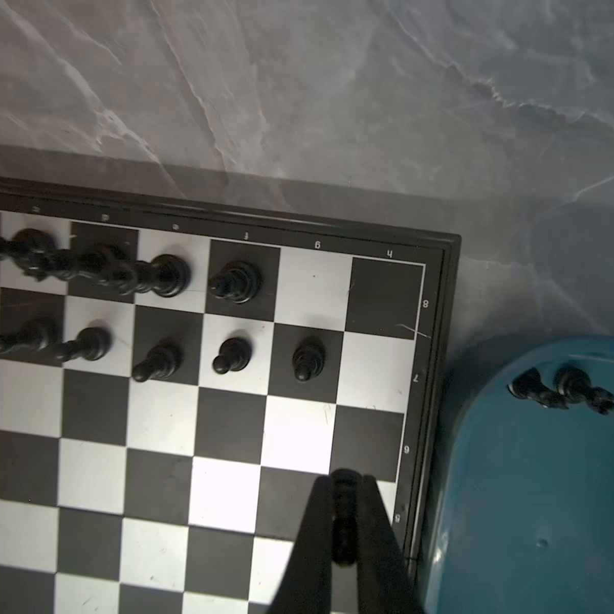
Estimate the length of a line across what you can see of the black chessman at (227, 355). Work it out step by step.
True size ≈ 1.7 cm
Opposite edges: (214, 359), (251, 350)
Size in pixels = √((251 - 214)² + (359 - 350)²) = 38 px
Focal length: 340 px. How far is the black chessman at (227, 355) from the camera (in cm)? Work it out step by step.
Depth = focal length · true size / size in pixels = 340 · 1.7 / 38 = 15.2 cm
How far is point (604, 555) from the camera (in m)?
0.196
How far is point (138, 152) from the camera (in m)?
0.188
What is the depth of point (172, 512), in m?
0.183
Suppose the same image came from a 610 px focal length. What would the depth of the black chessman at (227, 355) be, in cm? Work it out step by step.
Depth = focal length · true size / size in pixels = 610 · 1.7 / 38 = 27.3 cm
